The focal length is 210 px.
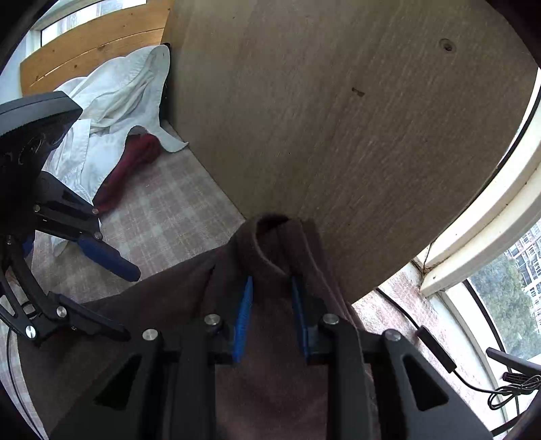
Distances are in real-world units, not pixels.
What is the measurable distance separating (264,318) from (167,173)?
205 millimetres

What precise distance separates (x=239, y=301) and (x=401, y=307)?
0.598 feet

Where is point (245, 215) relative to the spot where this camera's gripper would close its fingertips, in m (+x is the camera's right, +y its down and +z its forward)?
(-0.027, -0.047, 0.080)

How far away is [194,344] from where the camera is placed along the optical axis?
0.061m

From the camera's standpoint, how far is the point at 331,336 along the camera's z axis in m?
0.070

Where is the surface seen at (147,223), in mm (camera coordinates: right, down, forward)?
(-127, -2, 186)

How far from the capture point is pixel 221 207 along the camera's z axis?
0.697ft

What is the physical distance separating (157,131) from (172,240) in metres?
0.189

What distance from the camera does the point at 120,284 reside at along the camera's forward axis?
15.0cm

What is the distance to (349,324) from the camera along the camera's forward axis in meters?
0.074

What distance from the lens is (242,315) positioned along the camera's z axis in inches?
3.27

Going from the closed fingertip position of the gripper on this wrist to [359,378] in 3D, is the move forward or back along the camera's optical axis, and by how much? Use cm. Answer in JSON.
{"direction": "back", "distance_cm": 8.2}

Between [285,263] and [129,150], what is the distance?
241 mm

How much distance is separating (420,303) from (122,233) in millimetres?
335

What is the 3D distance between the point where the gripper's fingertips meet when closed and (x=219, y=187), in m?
0.142

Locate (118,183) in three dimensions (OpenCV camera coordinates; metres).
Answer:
(-0.188, -0.053, 0.201)

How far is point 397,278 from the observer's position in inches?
7.67

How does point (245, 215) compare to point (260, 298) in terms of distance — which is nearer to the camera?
point (260, 298)

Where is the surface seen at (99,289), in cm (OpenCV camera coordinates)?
(-16.5, 6.1, 14.2)

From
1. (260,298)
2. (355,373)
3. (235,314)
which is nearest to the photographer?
(355,373)

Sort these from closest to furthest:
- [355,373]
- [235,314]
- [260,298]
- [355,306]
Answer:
[355,373] < [235,314] < [260,298] < [355,306]

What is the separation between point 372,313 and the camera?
0.557 ft

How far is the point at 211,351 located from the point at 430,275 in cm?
23.5

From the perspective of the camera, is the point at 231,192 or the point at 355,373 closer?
the point at 355,373

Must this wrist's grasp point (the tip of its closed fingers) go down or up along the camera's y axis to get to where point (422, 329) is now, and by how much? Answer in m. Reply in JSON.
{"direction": "down", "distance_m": 0.073}

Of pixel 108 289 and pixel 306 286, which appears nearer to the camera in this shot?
pixel 306 286

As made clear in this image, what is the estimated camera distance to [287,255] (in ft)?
0.391
